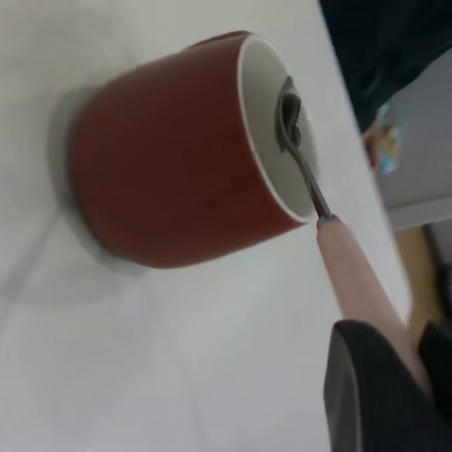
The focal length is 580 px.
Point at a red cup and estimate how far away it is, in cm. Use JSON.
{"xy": [185, 181], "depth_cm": 22.2}
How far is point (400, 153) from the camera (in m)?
1.240
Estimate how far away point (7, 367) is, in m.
0.210
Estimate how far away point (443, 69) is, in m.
1.181
